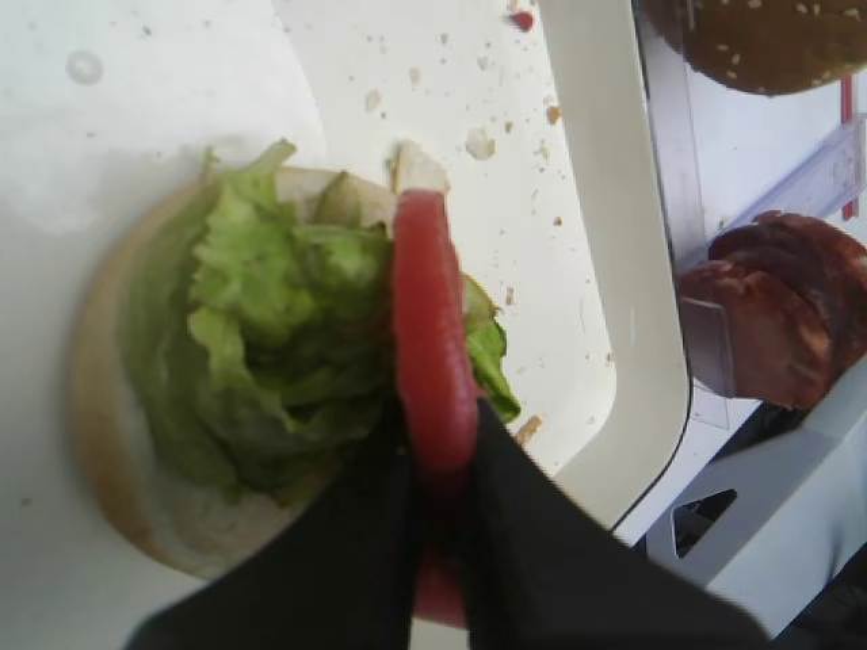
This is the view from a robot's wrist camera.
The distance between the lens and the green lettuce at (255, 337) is 11.1 cm.
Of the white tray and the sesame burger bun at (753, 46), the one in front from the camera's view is the white tray.
